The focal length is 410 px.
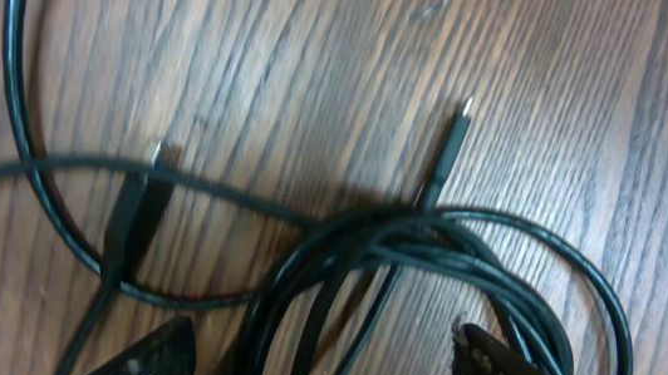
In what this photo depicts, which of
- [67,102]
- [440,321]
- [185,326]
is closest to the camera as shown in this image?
[185,326]

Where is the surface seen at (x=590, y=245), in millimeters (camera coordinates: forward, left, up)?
(158, -100, -23)

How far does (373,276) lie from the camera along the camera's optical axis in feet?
0.490

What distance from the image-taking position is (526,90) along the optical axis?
0.149 meters

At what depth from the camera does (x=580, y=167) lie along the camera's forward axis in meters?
0.154

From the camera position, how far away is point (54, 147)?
0.440 feet

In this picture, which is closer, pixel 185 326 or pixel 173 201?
pixel 185 326

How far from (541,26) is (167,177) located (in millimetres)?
142

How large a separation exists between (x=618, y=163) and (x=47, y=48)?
0.676ft

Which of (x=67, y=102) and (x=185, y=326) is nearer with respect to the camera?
(x=185, y=326)

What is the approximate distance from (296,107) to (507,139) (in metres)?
0.078

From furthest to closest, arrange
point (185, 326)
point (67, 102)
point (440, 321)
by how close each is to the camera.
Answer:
point (440, 321)
point (67, 102)
point (185, 326)

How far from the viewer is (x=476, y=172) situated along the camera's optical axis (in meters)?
0.150

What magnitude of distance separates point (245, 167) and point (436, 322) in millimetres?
92

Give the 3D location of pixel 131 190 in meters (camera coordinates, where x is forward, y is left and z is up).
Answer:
(0.136, 0.068, -0.001)

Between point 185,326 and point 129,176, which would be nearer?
point 185,326

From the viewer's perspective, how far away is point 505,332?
0.156 m

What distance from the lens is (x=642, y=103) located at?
0.506ft

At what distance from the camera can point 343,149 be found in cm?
14.4

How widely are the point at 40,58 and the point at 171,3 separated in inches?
1.80

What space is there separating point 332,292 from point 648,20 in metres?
0.153

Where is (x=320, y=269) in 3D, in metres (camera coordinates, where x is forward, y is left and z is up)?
(0.135, 0.004, -0.027)

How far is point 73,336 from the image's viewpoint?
14.0 cm
